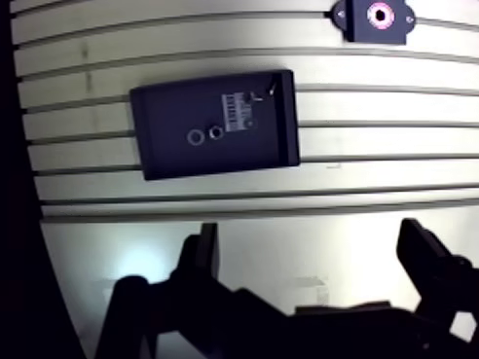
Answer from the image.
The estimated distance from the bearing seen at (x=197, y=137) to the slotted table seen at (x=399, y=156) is 0.293 m.
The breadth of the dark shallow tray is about 0.131 m.
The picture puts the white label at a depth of 0.483 m.
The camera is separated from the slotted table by 0.516 m.
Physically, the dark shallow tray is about 0.211 m in length.
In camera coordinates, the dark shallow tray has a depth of 0.506 m.
